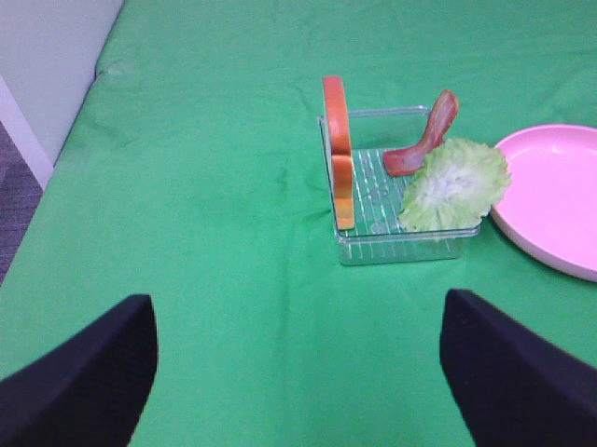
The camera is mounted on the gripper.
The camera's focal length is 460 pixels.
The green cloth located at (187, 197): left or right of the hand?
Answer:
left
